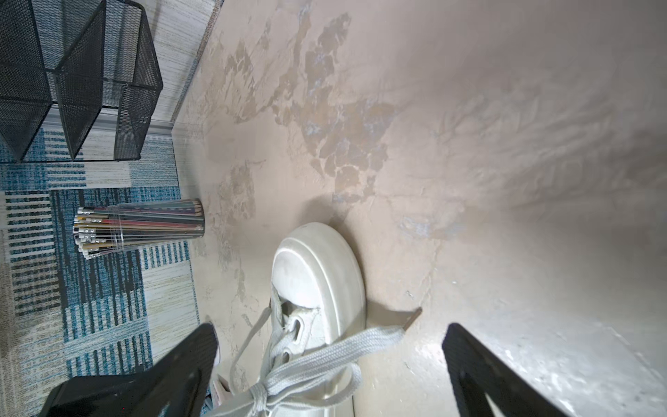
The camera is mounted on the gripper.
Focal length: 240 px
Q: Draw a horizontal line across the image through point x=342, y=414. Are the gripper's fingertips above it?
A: Yes.
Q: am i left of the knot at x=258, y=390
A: No.
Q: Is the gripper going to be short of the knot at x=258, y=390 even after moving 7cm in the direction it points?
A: No.
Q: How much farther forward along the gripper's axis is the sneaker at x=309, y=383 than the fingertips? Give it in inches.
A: Approximately 1.6in.
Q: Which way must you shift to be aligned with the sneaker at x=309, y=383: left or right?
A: Left.
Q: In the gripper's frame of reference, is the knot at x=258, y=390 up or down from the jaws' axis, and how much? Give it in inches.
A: Down: 4.2in.
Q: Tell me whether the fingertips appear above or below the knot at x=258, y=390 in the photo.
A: Above.
